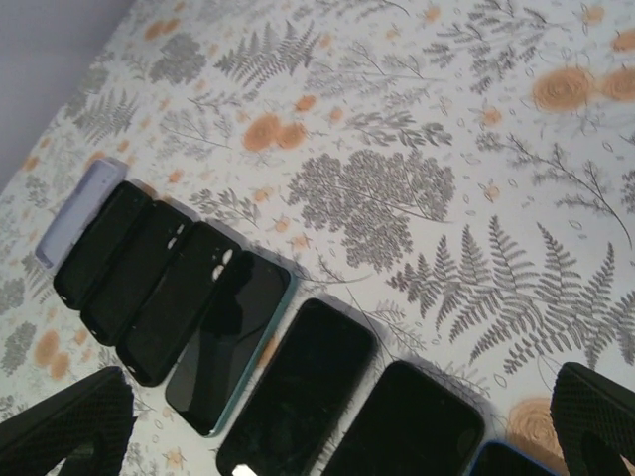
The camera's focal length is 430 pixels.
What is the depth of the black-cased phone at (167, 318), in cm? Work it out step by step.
Physical span ≈ 15.3 cm
Edges: (132, 375), (221, 233)
Span in pixels = sqrt((221 - 132)^2 + (375 - 233)^2) = 168 px
Distance = focal length * physical span / span in pixels = 430 * 15.3 / 168 = 39.2 cm
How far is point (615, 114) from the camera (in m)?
0.287
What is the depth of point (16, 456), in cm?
6.3
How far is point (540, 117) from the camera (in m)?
0.311
